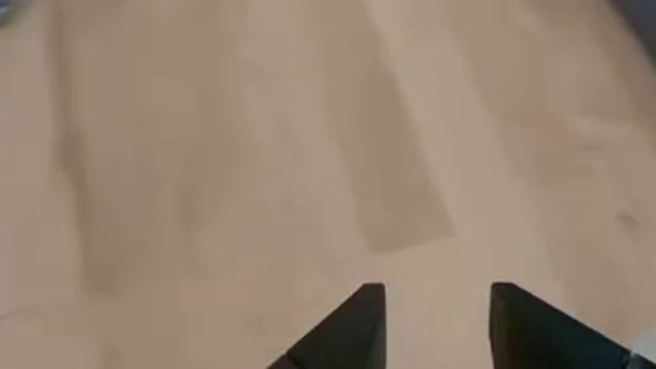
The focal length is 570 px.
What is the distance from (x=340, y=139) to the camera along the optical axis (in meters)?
0.329

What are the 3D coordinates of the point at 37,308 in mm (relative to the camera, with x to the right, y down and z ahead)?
(-138, 60, 283)

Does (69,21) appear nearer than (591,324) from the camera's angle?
No

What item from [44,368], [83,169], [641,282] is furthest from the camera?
[83,169]

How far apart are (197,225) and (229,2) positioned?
0.501 feet

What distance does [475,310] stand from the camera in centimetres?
28.4

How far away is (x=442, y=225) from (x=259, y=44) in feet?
0.519

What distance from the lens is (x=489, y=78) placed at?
1.149 ft

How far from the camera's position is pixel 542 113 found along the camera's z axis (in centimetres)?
34.0

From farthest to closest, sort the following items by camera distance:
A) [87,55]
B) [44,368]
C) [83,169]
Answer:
[87,55]
[83,169]
[44,368]

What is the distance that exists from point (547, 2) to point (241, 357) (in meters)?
0.301

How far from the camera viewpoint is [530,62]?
1.171ft

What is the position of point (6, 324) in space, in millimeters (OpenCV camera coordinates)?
(-151, 66, 280)

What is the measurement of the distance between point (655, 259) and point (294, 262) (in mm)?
197

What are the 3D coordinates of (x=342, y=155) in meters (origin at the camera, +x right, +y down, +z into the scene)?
(0.009, -0.016, 0.324)

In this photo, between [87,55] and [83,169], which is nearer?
[83,169]

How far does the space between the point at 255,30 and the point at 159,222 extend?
0.446 ft

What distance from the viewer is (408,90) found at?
345 mm

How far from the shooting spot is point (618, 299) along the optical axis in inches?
11.30

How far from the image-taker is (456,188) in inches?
12.42

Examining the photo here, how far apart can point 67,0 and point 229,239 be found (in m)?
0.191

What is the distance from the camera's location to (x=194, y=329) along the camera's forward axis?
279 millimetres

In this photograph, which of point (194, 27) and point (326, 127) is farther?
point (194, 27)
